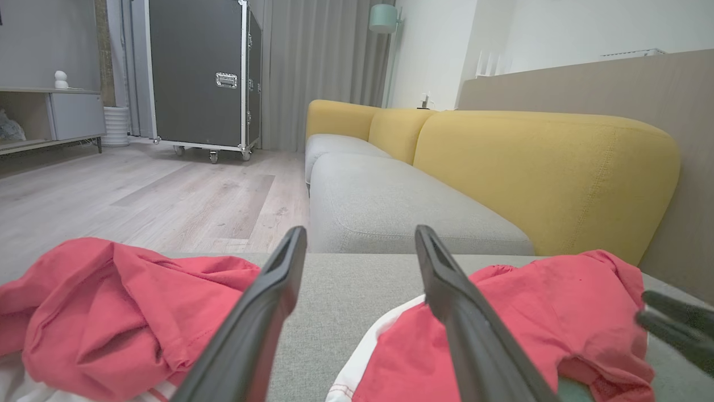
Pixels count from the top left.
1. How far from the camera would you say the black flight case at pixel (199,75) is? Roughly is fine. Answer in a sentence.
The camera is separated from the black flight case at pixel (199,75) by 2.2 m.
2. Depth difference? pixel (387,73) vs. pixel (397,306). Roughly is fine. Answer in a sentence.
Pixel (387,73) is farther from the camera than pixel (397,306) by 3.1 m.
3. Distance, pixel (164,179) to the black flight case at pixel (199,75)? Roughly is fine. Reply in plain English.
Straight-line distance, pixel (164,179) to the black flight case at pixel (199,75): 0.9 m.
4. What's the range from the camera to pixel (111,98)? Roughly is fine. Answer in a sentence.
Measured from the camera, pixel (111,98) is 2.5 m away.
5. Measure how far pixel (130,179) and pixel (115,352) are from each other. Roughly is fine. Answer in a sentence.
Taking depth into account, pixel (130,179) and pixel (115,352) are 2.0 m apart.
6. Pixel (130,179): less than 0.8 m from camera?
nope
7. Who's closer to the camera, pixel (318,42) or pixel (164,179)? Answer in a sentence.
Between pixel (164,179) and pixel (318,42), the nearer to the camera turns out to be pixel (164,179).
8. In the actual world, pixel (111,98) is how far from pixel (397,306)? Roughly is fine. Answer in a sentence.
A string stretched from pixel (111,98) to pixel (397,306) would measure 3.3 m.
